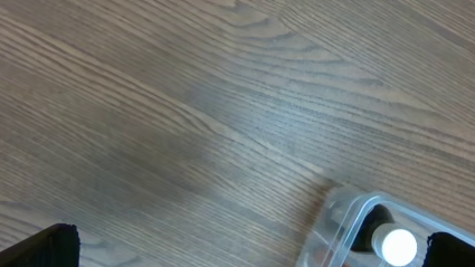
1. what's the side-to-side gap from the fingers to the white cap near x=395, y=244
Something like 11.4 cm to the right.
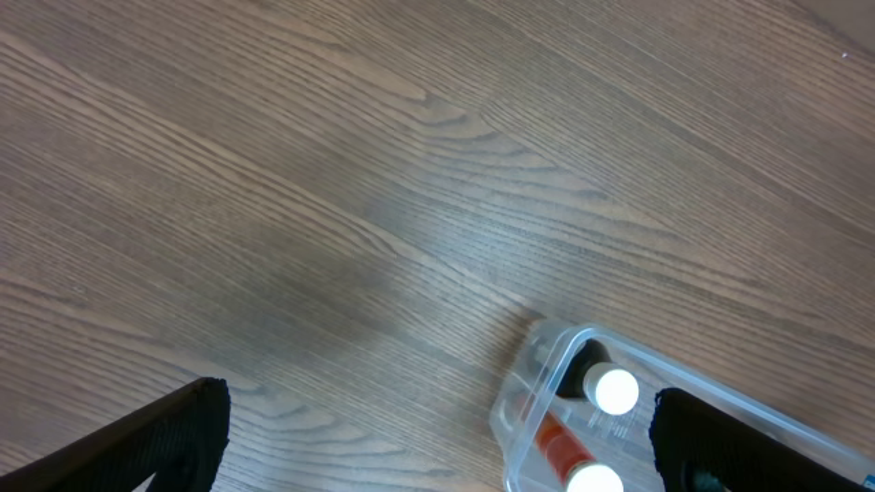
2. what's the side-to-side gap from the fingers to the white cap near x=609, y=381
Something like 11.0 cm to the right.
